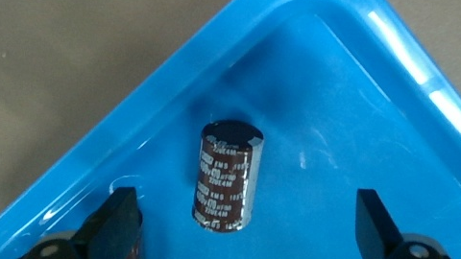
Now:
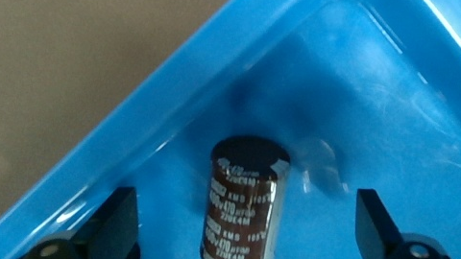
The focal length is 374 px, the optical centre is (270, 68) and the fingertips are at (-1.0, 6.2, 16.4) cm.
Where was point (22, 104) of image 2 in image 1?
[47, 94]
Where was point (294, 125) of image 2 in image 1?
[267, 111]
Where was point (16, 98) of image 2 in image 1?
[41, 90]
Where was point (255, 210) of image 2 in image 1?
[235, 175]
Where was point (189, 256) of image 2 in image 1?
[182, 221]
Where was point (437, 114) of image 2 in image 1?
[380, 102]
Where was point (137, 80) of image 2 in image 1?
[141, 75]
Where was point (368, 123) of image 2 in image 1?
[326, 109]
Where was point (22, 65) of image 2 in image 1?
[47, 63]
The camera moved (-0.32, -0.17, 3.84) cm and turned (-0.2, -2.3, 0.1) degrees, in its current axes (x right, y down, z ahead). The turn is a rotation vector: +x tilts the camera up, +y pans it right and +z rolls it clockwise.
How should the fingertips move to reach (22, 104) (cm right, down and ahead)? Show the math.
Match in image 1: (47, 94)
Lens distortion: small
Without the rotation = (47, 94) rotated by (0.2, 2.3, -0.1) degrees = (67, 92)
Disparity in x = 67 - 22 = 45 px
Pixels from centre = 67 - 270 = -203 px
Depth = (focal length * move right - pixels from centre * move ahead) / disparity = (374 * (-0.32) - (-203) * 3.84) / 45 = (-119.68 - (-779.52)) / 45 = 659.84 / 45 = 14.7 cm
Right of the camera ~ -9.9 cm
Down from the camera ~ 1.4 cm
Offset = (right, down, depth) - fingertips = (-9.9, 1.4, 14.7) - (-1.0, 6.2, 16.4) = (-8.9, -4.8, -1.7) cm
Would closing now pinch that exact spot? no
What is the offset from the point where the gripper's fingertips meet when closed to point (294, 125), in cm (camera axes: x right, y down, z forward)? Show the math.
Match in image 1: (267, 111)
Lens distortion: small
Without the rotation = (267, 111) rotated by (0.2, 2.3, -0.1) degrees = (282, 110)
Disparity in y = 110 - 125 = -15 px
Pixels from centre = 110 - 68 = 42 px
Depth = (focal length * move down - pixels from centre * move ahead) / disparity = (374 * (-0.17) - 42 * 3.84) / (-15) = (-63.58 - 161.28) / (-15) = -224.86 / (-15) = 15.0 cm
Right of the camera = (x - centre x) * depth / focal length = (294 - 270) * 15.0 / 374 = 1.0 cm
Down from the camera = (y - centre y) * depth / focal length = (125 - 68) * 15.0 / 374 = 2.3 cm
Offset = (right, down, depth) - fingertips = (1.0, 2.3, 15.0) - (-1.0, 6.2, 16.4) = (2.0, -3.9, -1.4) cm
Would closing now pinch that exact spot? no
